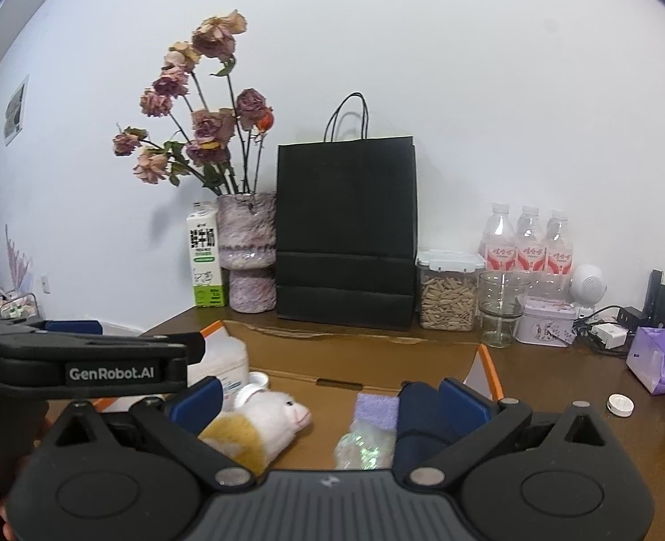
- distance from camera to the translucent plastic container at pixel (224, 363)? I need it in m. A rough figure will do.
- 0.30 meters
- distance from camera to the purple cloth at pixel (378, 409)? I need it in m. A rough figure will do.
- 0.28 meters
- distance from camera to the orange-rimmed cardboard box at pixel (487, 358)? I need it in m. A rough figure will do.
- 0.29 meters
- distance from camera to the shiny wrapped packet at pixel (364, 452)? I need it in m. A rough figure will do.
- 0.21 meters
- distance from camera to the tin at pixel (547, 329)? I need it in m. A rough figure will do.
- 0.46 meters
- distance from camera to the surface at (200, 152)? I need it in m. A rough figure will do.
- 0.51 meters
